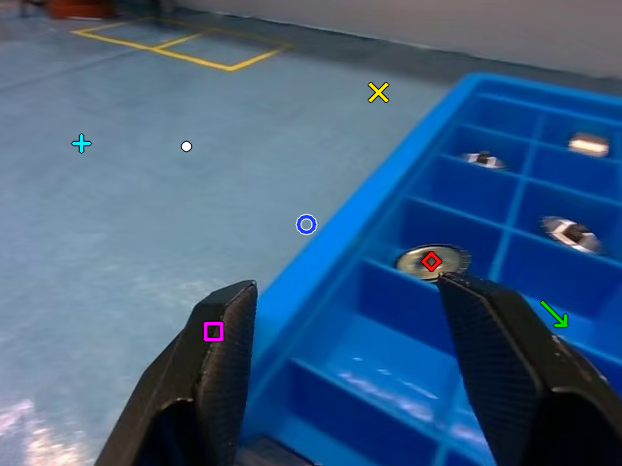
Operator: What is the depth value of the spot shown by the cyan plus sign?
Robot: approximately 12.1 inches
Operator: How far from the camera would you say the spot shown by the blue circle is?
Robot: approximately 9.2 inches
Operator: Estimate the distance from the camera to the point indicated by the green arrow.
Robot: approximately 6.7 inches
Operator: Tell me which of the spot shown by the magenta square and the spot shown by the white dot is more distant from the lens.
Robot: the spot shown by the white dot
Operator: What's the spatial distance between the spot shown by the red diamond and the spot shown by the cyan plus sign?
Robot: approximately 11.3 inches
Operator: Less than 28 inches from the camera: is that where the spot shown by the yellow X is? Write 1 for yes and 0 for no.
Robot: 1
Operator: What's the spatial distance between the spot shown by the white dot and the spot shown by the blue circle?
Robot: approximately 5.4 inches
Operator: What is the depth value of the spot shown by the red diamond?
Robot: approximately 6.5 inches
